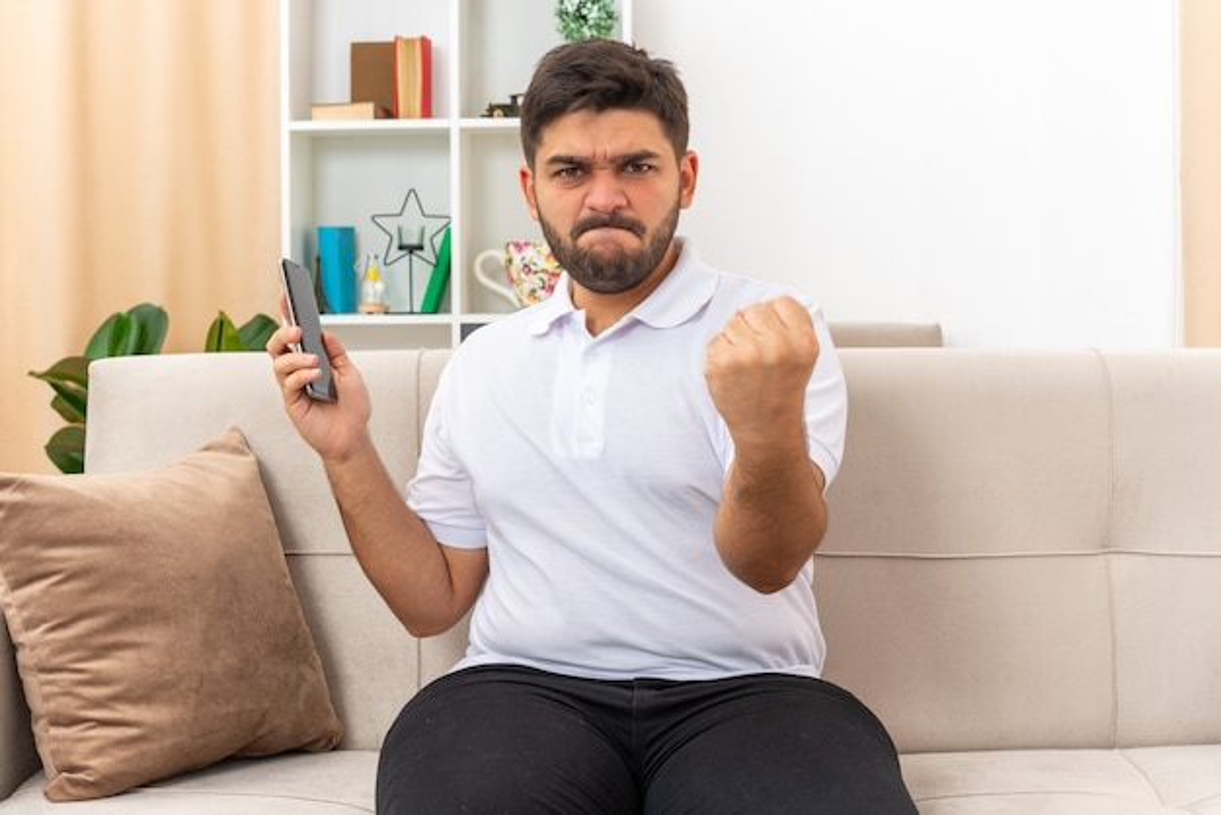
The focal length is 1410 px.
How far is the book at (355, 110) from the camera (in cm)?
350.2
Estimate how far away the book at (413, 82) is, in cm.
355.7
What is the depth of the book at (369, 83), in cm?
357.4
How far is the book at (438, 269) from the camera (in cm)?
354.5
